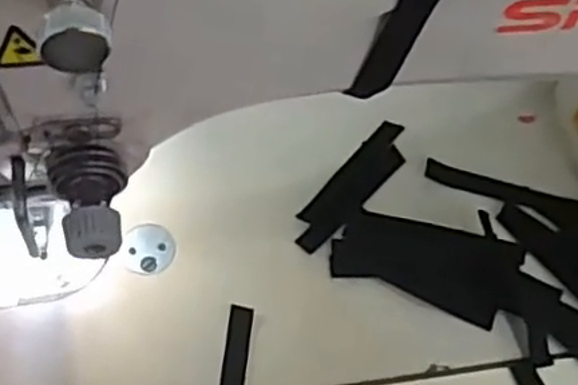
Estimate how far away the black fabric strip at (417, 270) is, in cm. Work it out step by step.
Endpoints: (331, 242), (514, 303)
Actual size ≈ 8.6 cm
Size in the image = sqrt((514 - 331)^2 + (303 - 242)^2) = 193 px
Focal length ≈ 840 px
Distance = focal length * actual size / size in the image = 840 * 8.6 / 193 = 37.4 cm
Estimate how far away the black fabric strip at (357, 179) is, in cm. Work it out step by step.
Endpoints: (403, 128), (295, 241)
Actual size ≈ 7.3 cm
Size in the image = sqrt((403 - 295)^2 + (241 - 128)^2) = 156 px
Distance = focal length * actual size / size in the image = 840 * 7.3 / 156 = 39.3 cm
